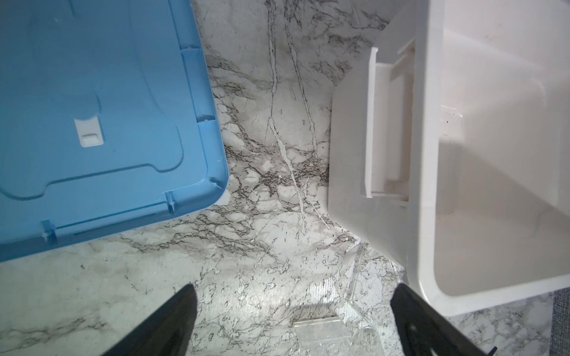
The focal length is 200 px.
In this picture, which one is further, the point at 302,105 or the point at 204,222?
the point at 302,105

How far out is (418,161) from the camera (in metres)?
0.122

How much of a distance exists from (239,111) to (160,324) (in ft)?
0.735

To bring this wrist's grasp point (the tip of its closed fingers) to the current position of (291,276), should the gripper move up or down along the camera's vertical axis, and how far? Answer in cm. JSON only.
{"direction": "down", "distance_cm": 7.2}

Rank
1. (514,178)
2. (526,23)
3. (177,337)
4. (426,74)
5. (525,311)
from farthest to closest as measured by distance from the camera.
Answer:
(525,311) → (514,178) → (526,23) → (426,74) → (177,337)

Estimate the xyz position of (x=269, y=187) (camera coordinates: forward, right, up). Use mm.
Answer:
(265, -32, -7)

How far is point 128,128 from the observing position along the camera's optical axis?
0.210 metres

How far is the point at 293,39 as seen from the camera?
0.884 feet

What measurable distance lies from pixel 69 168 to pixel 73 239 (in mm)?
66

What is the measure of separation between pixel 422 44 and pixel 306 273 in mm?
267

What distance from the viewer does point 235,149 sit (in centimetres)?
25.0

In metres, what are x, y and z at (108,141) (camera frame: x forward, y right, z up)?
(0.205, -0.191, 0.040)

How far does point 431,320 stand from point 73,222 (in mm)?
299

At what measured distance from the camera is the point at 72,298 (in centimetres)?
20.5

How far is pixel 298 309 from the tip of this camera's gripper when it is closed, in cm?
22.4

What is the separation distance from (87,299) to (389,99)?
13.42 inches

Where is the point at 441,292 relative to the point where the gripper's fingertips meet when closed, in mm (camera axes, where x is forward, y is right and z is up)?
(35, 97, -16)

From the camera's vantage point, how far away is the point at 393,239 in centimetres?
15.1

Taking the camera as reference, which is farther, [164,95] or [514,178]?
[514,178]

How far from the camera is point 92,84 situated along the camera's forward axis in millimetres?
199

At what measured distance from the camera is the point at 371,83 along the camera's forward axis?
0.437 ft

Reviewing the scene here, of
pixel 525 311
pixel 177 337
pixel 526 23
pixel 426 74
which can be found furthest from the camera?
pixel 525 311

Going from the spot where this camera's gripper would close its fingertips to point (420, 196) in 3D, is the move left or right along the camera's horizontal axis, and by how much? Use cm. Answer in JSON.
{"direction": "right", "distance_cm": 7.8}

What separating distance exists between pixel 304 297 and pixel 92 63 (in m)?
0.353

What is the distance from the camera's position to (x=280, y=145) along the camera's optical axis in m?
0.268

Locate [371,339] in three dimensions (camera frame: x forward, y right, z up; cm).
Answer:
(32.6, 12.8, -24.0)
